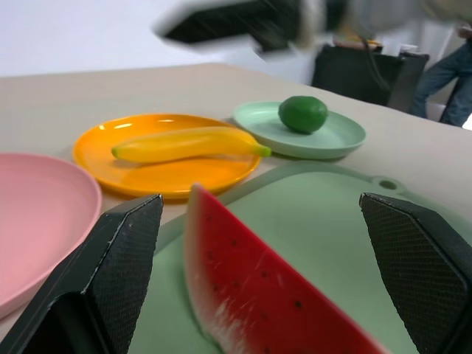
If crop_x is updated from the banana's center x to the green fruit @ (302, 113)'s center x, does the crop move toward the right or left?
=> Right.
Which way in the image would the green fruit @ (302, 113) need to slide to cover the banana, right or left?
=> Left.
